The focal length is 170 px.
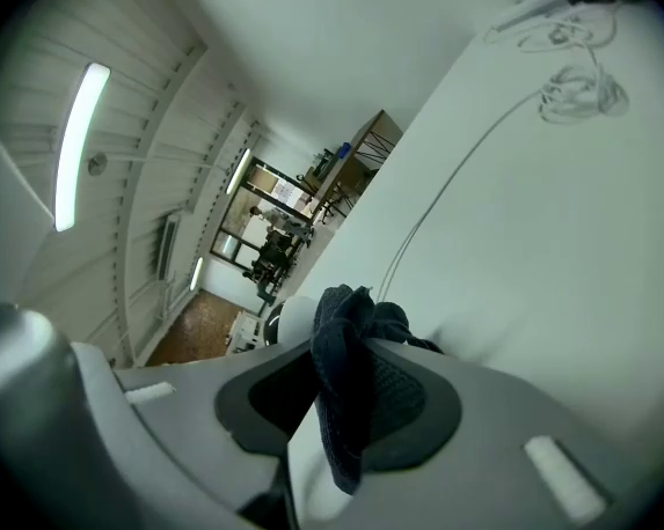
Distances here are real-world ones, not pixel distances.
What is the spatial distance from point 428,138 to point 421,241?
239 mm

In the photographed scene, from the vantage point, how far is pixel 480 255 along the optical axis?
11.2cm

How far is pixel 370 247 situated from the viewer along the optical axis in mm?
282

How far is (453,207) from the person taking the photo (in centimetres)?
15.4

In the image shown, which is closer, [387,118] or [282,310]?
[282,310]

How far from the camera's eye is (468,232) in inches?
5.05

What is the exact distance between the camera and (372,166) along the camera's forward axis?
2313 mm

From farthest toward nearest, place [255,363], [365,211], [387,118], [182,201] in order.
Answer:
1. [182,201]
2. [387,118]
3. [365,211]
4. [255,363]

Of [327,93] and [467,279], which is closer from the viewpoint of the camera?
[467,279]

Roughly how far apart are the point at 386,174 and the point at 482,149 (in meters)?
0.246

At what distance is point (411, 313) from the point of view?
150 millimetres

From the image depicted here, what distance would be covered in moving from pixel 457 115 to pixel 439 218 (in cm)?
22.6

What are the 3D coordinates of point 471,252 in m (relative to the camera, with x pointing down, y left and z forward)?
(-0.009, -0.114, 0.120)

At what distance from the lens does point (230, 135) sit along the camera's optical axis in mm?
2673

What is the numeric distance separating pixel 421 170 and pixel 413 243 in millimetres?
141

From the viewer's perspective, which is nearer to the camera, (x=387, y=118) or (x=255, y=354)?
(x=255, y=354)

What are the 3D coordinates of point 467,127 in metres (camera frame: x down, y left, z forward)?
(-0.194, -0.191, 0.167)

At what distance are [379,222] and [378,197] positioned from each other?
0.294 feet

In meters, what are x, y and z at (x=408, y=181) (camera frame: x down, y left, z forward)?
(-0.141, -0.128, 0.261)

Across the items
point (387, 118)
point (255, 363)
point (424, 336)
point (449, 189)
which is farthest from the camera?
point (387, 118)

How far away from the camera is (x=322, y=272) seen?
1.415 feet

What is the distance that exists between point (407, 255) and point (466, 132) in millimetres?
201

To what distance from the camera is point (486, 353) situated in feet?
0.268
